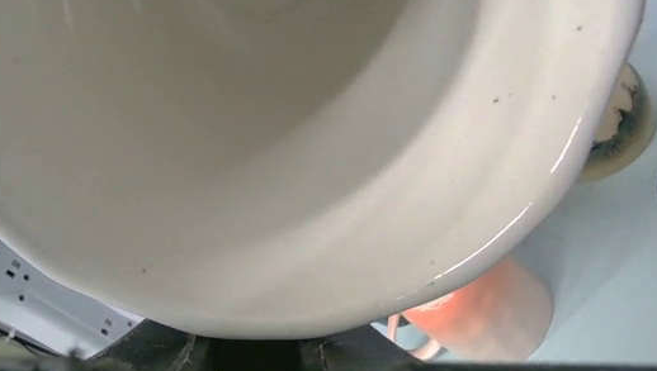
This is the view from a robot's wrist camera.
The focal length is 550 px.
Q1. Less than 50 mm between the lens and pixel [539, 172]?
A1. No.

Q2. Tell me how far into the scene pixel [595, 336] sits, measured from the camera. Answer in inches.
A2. 15.3

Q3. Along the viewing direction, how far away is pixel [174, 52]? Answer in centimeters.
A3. 11.1

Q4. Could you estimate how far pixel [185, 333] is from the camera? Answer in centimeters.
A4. 8.6

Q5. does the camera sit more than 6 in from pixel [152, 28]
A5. No.

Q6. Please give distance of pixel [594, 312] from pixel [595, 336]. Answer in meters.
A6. 0.018

